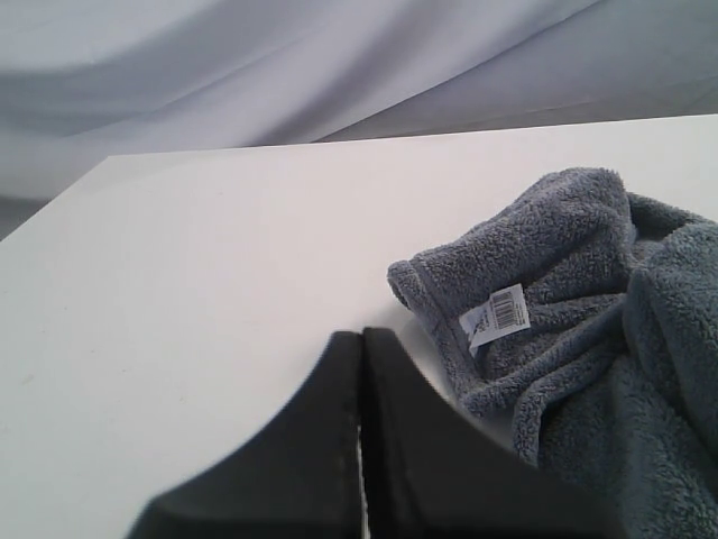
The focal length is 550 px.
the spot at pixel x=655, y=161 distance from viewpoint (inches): 20.0
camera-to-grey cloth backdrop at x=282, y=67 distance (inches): 34.2
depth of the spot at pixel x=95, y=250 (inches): 21.3
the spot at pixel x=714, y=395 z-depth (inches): 8.6
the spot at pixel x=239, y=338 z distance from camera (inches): 15.8
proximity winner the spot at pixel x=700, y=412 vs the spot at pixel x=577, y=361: spot at pixel x=700, y=412
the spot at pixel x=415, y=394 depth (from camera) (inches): 3.4
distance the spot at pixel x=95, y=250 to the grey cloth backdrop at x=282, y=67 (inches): 17.9
